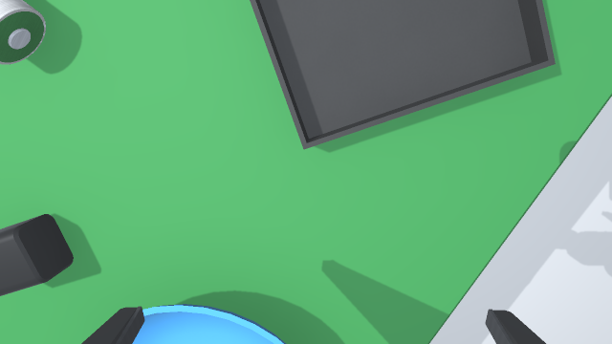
The charger: nearer than 7 cm to the end effector's fingertips? Yes or no?
No.
Estimate how far the point at [222, 300] sits to the left or right of the gripper tips. No need to be exact.
Left by 4 cm.
Does the hand have to go higher or lower in its camera image to point at the point at [418, 65]?
Up.
